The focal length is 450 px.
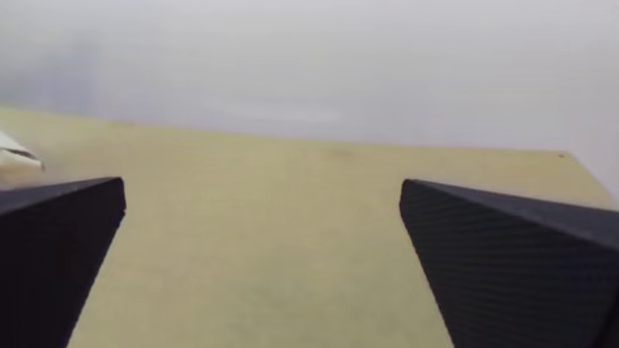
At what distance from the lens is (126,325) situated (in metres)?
0.259

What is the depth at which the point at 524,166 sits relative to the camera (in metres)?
0.494

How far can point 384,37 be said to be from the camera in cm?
62.7

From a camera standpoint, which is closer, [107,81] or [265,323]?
[265,323]

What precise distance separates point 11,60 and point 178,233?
666 millimetres

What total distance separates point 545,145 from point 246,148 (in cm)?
47.4

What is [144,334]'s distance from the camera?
0.837ft

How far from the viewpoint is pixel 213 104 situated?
2.318ft

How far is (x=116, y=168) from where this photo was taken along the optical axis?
1.533ft

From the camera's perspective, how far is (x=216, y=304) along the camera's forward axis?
0.289m

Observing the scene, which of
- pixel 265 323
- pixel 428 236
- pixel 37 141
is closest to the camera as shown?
pixel 428 236

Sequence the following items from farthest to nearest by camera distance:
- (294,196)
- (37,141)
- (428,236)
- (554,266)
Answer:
(37,141)
(294,196)
(428,236)
(554,266)

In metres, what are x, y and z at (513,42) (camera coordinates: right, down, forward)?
(0.310, -0.180, 0.602)

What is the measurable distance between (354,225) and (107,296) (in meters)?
0.209

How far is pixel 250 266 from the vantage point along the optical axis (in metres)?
0.332

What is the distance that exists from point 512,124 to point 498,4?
18.7 cm

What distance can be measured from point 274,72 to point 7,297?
0.636 meters

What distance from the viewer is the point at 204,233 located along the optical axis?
366 millimetres

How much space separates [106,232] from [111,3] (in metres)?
0.698

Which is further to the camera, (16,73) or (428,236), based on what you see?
(16,73)

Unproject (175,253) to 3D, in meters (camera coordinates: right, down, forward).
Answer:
(-0.102, 0.064, 0.337)

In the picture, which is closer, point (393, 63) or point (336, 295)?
point (336, 295)

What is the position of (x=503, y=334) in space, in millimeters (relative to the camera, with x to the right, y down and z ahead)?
(35, 30, 73)
